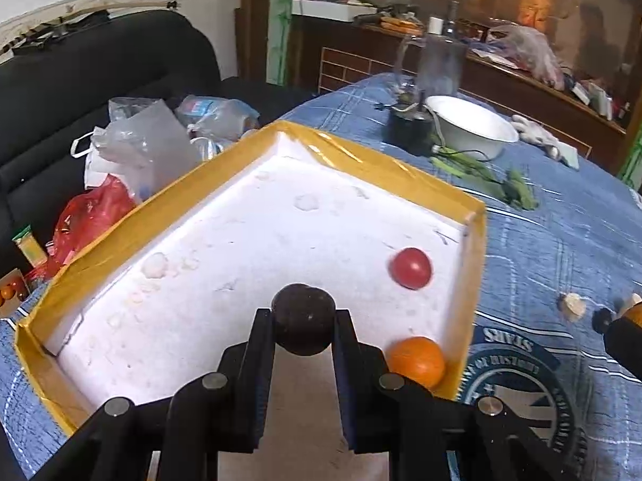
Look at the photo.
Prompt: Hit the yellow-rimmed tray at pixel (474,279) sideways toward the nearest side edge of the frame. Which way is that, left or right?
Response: Right.

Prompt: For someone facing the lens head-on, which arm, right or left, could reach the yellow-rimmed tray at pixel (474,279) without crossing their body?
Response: Left.

